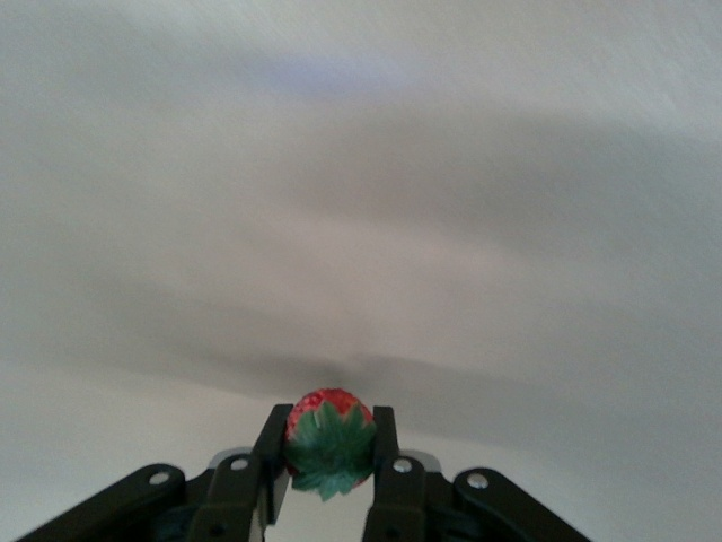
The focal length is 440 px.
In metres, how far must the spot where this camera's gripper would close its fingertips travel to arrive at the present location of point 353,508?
0.08

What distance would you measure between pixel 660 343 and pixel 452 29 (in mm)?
135

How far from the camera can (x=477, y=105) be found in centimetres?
13.4

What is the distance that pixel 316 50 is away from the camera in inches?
5.14

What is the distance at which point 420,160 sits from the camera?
5.59 inches

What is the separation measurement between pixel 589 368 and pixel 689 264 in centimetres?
5.1

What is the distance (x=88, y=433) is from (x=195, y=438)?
53 mm

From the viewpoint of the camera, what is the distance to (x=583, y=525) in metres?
0.21

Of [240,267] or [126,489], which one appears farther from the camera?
[240,267]

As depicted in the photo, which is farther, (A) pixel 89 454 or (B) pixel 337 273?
(A) pixel 89 454

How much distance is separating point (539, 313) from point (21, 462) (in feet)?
0.84

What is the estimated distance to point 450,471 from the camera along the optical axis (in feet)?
0.65

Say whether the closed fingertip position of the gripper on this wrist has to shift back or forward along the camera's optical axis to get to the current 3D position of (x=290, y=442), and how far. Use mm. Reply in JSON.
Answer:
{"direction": "back", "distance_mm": 30}

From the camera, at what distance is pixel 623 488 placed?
195 mm

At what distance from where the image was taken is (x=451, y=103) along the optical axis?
0.13 metres

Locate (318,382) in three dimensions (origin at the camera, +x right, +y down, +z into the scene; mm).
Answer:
(-19, 46, 183)

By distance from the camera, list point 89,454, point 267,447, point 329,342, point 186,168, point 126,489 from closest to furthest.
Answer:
point 126,489, point 267,447, point 186,168, point 329,342, point 89,454

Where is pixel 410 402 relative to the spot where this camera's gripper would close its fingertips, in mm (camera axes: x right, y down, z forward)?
(30, -5, 20)

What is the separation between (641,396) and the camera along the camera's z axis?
0.17m

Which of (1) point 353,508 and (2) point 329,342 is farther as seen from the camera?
(1) point 353,508

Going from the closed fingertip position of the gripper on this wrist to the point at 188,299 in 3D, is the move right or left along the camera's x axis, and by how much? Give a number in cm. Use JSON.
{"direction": "left", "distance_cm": 5.8}

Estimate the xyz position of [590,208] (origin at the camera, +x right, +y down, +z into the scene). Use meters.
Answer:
(0.075, -0.021, 0.144)

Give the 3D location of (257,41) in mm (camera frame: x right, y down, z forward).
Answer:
(-32, -70, 131)

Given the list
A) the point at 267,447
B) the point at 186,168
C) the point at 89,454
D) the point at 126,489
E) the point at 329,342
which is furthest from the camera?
the point at 89,454

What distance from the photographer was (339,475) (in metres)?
0.13

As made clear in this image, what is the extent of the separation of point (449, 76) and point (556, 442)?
0.15m

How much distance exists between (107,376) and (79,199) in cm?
8.0
